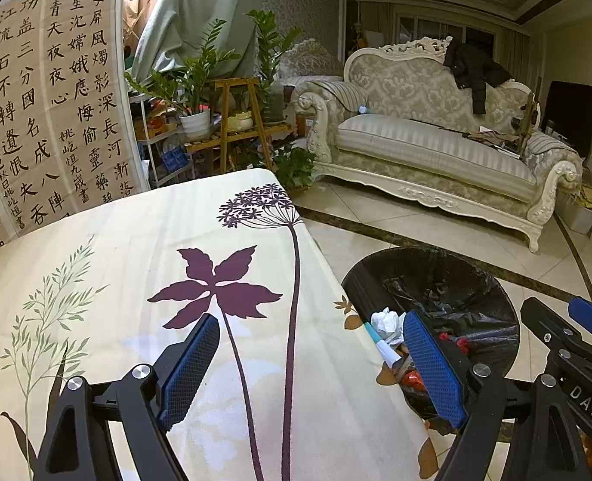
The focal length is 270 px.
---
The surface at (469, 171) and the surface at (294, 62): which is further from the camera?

surface at (294, 62)

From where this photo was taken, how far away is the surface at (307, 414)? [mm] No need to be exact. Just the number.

155

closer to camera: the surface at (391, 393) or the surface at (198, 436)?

surface at (198, 436)

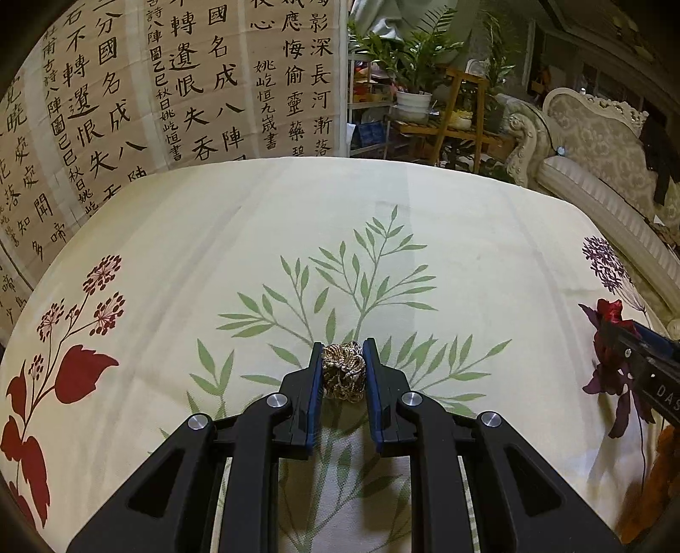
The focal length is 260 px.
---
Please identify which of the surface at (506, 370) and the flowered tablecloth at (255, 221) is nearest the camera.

surface at (506, 370)

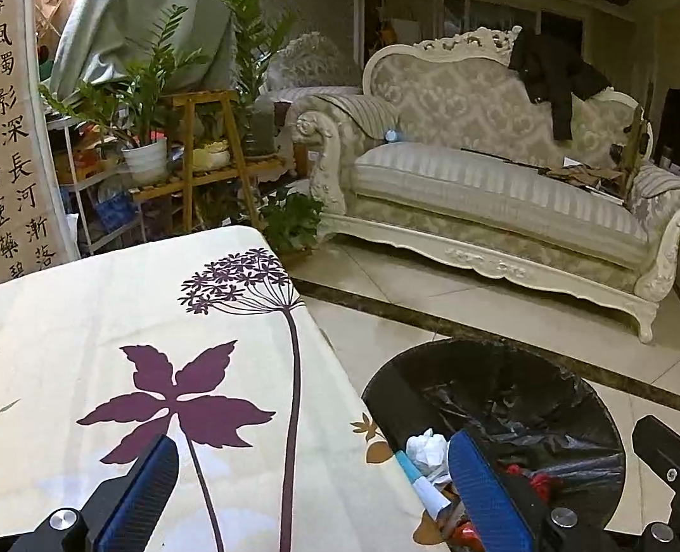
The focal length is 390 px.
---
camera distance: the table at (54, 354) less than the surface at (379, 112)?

yes

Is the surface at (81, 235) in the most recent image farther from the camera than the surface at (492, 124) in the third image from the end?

no

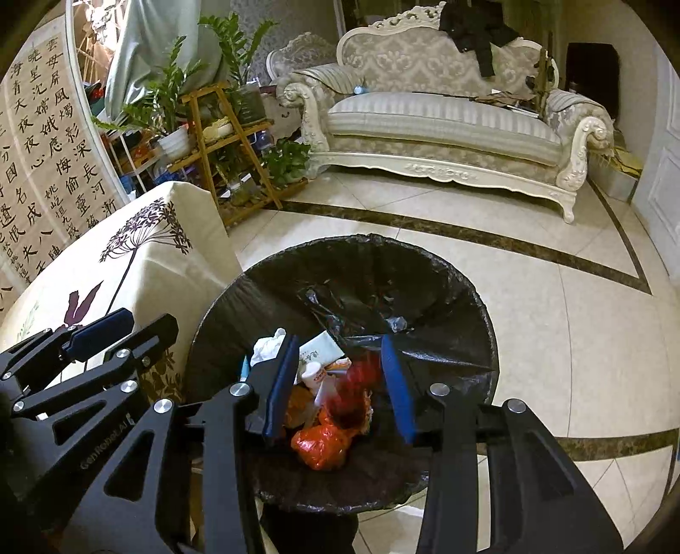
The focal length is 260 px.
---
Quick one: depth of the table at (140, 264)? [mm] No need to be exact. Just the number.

198

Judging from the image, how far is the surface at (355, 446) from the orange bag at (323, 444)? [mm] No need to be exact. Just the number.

35

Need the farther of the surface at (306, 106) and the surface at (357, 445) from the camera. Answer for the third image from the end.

surface at (306, 106)

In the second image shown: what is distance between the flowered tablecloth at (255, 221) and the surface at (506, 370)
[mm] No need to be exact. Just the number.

221

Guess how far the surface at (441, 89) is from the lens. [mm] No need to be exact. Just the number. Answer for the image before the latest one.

1885

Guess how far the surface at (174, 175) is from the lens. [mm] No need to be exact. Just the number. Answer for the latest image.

1204

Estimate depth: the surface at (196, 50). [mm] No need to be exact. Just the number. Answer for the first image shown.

981

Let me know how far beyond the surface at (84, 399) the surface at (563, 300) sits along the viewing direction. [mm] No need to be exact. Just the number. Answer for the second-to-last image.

1322

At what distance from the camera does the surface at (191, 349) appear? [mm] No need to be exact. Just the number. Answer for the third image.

283

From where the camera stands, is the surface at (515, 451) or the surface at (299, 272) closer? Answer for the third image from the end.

surface at (515, 451)

